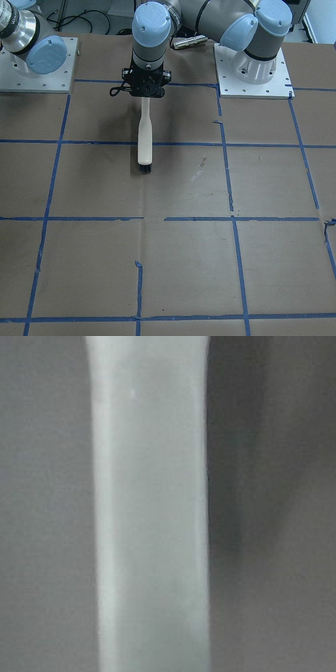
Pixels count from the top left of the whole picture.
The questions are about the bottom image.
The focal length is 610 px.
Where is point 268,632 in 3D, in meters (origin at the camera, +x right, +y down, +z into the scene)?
(0.039, 0.051, 0.248)

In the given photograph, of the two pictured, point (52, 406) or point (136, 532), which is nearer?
point (136, 532)

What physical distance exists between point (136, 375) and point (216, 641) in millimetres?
151

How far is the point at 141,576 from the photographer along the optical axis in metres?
0.126

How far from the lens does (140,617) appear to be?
0.127m

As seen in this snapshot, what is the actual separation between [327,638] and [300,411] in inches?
3.86

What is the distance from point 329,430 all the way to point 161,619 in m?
0.113

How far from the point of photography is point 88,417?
0.650 ft

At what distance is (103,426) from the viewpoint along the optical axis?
0.405 ft

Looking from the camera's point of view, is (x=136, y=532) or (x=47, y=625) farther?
(x=47, y=625)

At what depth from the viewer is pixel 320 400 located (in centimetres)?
20.8

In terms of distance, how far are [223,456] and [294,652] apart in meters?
0.094

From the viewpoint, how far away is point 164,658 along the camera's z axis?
0.128 meters

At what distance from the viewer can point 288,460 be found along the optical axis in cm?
21.6

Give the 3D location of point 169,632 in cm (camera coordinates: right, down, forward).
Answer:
(0.0, 2.7, 12.8)

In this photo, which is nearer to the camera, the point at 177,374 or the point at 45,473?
the point at 177,374

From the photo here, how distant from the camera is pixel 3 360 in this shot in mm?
187
